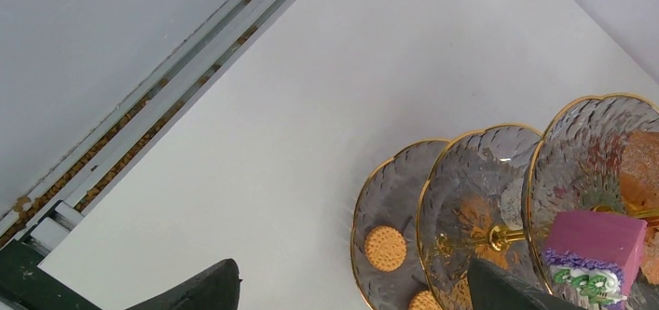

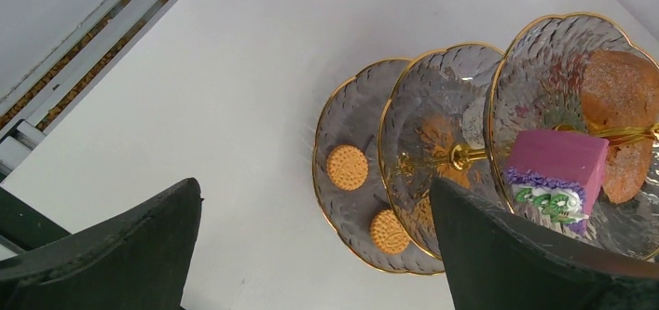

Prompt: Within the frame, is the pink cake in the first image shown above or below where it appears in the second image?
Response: Below.

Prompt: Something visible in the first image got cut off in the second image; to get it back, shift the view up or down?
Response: Up.

